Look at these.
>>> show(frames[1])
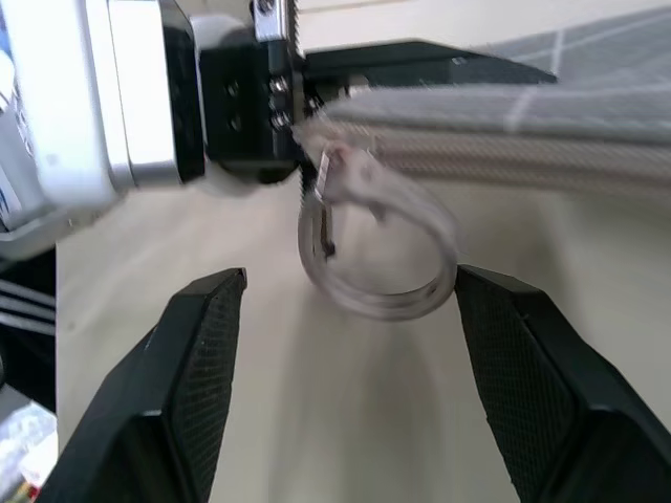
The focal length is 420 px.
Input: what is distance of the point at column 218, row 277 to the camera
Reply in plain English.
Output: The scene depth at the point at column 218, row 277 is 9.3 cm.
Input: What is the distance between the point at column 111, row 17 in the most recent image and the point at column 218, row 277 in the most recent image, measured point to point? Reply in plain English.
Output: The real-world distance between the point at column 111, row 17 in the most recent image and the point at column 218, row 277 in the most recent image is approximately 5.6 cm.
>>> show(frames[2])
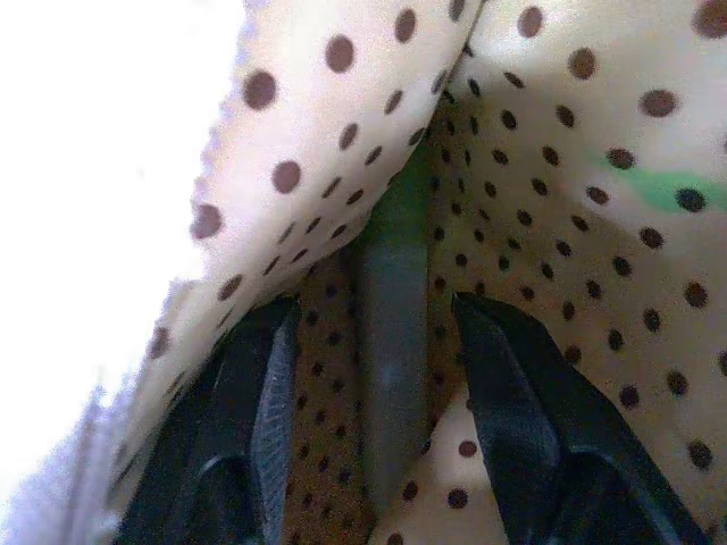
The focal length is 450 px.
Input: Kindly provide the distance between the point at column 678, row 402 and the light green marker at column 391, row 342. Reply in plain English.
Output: Going straight from the point at column 678, row 402 to the light green marker at column 391, row 342 covers 6.4 cm.
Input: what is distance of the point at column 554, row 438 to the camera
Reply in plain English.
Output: The z-distance from the camera to the point at column 554, row 438 is 6.0 cm.
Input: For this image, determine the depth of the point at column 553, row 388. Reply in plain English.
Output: Relative to the camera, the point at column 553, row 388 sits at a depth of 6.6 cm.
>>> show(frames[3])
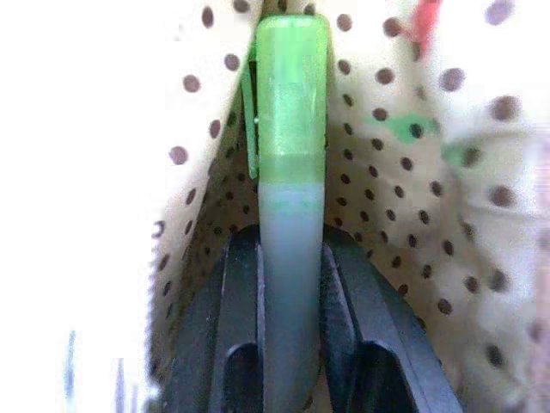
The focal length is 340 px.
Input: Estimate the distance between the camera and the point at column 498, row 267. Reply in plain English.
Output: The point at column 498, row 267 is at a depth of 6.3 cm.
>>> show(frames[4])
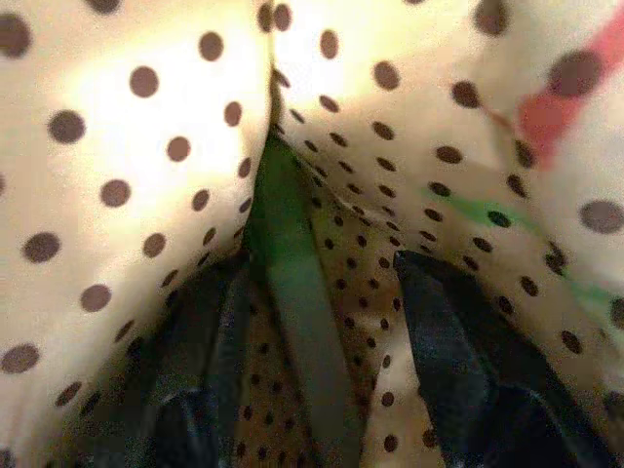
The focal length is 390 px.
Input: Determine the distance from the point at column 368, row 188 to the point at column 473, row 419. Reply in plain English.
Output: The segment joining the point at column 368, row 188 and the point at column 473, row 419 has a length of 4.9 cm.
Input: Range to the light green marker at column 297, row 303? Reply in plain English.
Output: Along the camera's viewing axis, the light green marker at column 297, row 303 is 10.9 cm out.
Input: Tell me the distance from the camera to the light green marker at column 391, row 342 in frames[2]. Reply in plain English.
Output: Relative to the camera, the light green marker at column 391, row 342 in frames[2] sits at a depth of 12.1 cm.
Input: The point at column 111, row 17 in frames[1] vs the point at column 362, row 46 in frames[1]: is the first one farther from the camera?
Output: nope
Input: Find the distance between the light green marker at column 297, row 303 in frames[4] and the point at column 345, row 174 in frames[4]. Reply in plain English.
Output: The estimated distance from the point at column 345, row 174 in frames[4] to the light green marker at column 297, row 303 in frames[4] is 4.2 cm.
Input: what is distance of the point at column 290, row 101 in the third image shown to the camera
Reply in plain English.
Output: The depth of the point at column 290, row 101 in the third image shown is 7.1 cm.
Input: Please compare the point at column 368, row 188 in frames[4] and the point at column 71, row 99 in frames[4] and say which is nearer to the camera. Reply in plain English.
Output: Depth-wise, of the point at column 368, row 188 in frames[4] and the point at column 71, row 99 in frames[4], the nearer is the point at column 71, row 99 in frames[4].
